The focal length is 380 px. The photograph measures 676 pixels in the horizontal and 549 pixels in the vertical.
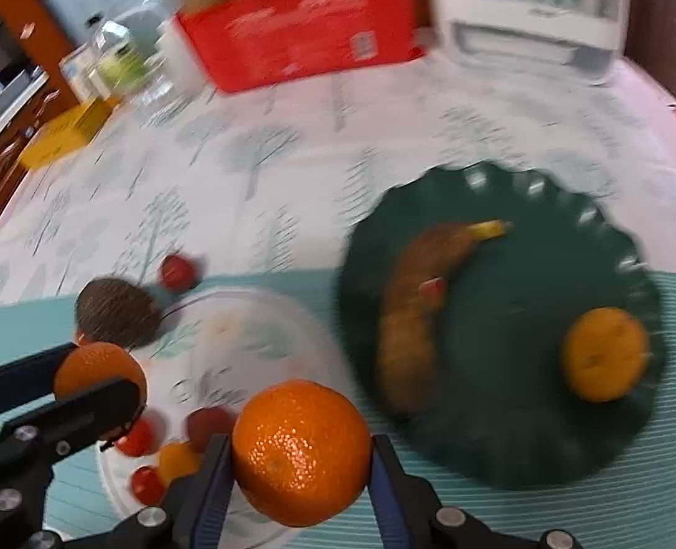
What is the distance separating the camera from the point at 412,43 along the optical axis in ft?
1.464

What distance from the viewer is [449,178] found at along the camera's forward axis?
0.290m

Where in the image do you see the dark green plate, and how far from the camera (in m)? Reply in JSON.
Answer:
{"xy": [515, 452], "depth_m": 0.181}

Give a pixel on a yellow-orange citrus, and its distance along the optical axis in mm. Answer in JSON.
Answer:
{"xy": [606, 352], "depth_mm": 169}

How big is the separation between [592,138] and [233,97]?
45.6cm

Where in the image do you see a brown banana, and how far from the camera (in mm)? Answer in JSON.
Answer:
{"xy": [407, 315], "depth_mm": 211}

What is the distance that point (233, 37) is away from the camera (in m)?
0.399

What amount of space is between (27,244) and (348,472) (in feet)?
1.834

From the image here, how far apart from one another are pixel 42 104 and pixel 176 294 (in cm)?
174.4

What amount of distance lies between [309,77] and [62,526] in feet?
1.897

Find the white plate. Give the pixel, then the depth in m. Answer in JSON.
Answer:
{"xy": [249, 328], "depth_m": 0.270}

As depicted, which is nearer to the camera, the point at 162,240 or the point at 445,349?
the point at 445,349

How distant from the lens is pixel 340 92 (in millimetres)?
436

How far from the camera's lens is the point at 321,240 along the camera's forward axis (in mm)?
305

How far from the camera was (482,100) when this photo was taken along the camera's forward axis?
39.0 centimetres

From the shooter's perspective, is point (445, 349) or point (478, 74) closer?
point (445, 349)

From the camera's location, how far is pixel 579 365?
0.183 metres

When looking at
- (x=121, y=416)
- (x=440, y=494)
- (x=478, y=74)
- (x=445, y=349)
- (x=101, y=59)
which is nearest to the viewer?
(x=121, y=416)

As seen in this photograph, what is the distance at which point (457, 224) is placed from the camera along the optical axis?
0.256m

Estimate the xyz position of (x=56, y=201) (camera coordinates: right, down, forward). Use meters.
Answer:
(-0.410, -0.131, 0.449)

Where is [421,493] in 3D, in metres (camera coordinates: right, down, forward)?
(0.022, 0.053, 0.080)
